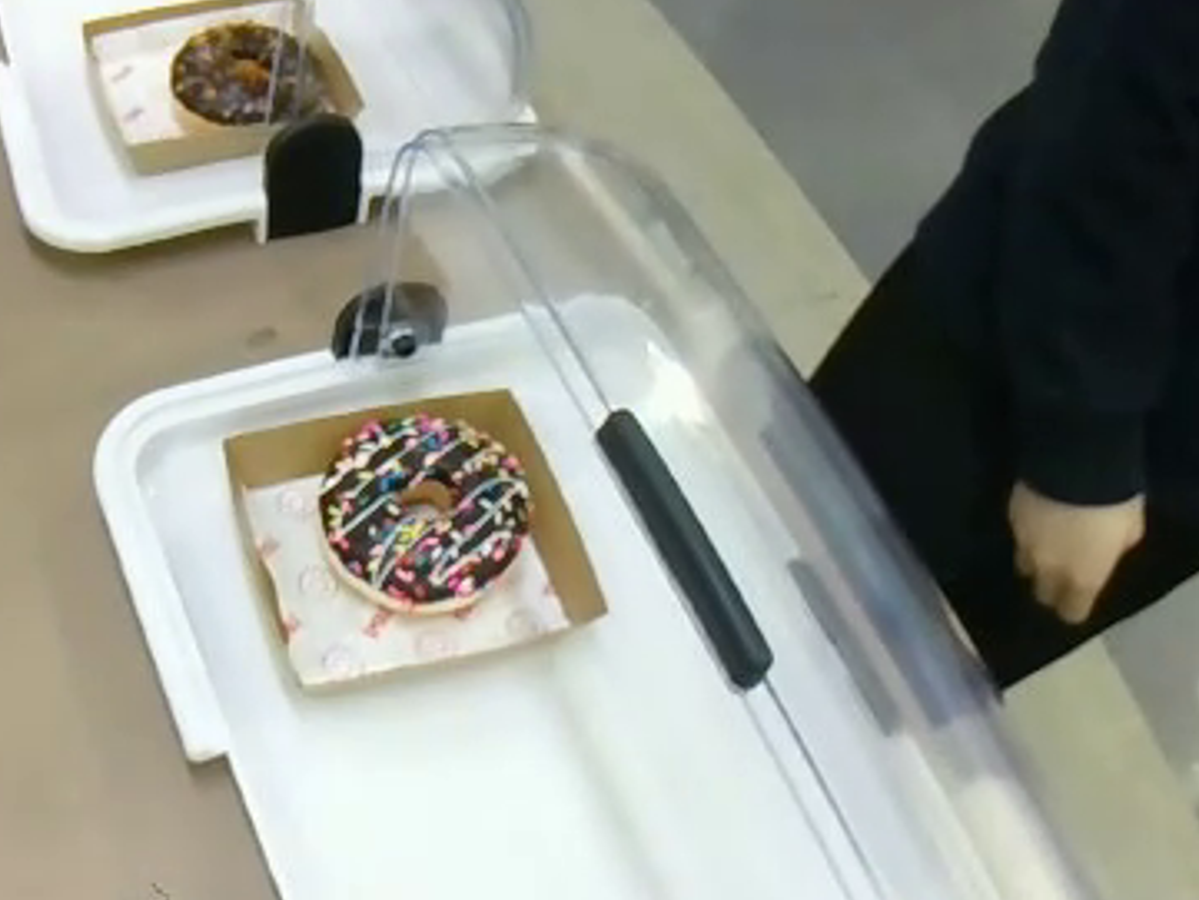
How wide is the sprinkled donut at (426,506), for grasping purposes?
8.8 centimetres
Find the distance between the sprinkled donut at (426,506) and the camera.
53.8 centimetres
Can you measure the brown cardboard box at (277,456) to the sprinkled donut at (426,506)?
7.2 centimetres
